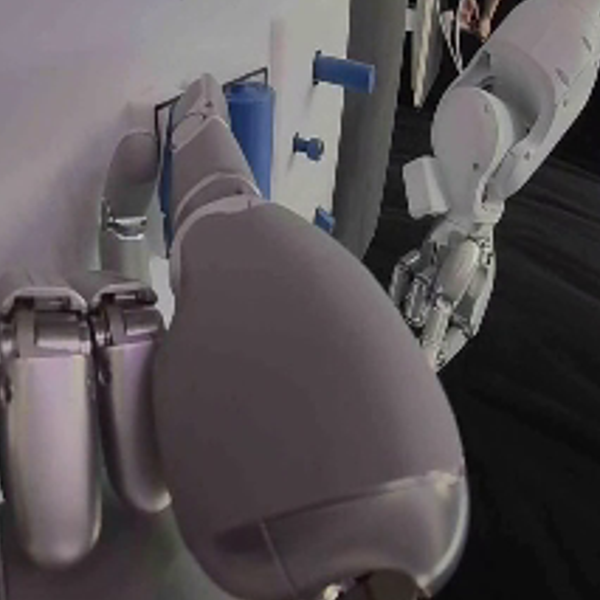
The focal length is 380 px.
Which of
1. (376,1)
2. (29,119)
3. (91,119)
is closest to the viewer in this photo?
(29,119)

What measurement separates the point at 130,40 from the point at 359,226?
0.537 meters

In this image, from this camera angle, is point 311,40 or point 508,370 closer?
point 311,40

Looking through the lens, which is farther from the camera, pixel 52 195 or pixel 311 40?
pixel 311 40

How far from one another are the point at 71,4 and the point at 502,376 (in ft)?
3.910

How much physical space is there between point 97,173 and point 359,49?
0.343 m

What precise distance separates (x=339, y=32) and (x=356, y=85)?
77 mm

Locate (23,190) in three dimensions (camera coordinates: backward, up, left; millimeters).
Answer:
(-91, 25, 81)

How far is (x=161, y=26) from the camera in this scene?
121 mm

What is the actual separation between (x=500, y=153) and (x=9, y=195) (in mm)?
389

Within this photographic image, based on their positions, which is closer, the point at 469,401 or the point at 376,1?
the point at 376,1

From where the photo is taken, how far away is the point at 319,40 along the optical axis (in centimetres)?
25.4

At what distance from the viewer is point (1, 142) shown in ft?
0.260

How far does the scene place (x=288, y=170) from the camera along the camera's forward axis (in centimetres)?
26.2

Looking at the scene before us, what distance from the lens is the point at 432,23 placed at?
139.1 cm

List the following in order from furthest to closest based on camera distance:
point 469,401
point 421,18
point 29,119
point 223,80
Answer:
point 421,18 > point 469,401 > point 223,80 > point 29,119

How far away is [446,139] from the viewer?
0.374m

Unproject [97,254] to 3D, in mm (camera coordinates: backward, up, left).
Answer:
(-126, 12, 74)

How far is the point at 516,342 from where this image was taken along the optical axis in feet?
3.729

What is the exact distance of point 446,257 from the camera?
16.51 inches

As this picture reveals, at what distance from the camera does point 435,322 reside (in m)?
0.407

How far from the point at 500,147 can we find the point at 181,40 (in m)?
0.318

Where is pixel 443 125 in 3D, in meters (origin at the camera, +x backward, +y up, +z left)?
(-0.372, 0.136, -0.154)
